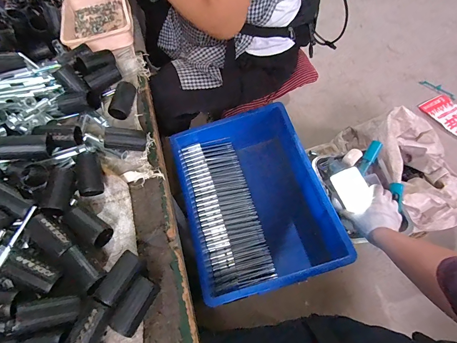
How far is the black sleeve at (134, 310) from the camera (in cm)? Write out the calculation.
Edge pixels: (149, 279), (118, 333)
Actual size: about 7.5 cm
Size in pixels = sqrt((149 - 118)^2 + (333 - 279)^2) = 62 px
Focal length: about 270 px
Distance from the camera = focal length * actual size / size in pixels = 270 * 7.5 / 62 = 32.7 cm
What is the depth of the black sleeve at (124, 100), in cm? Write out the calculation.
Edge pixels: (129, 82), (116, 118)
Actual size: about 6.8 cm
Size in pixels = sqrt((129 - 116)^2 + (118 - 82)^2) = 38 px
Distance from the camera = focal length * actual size / size in pixels = 270 * 6.8 / 38 = 48.3 cm
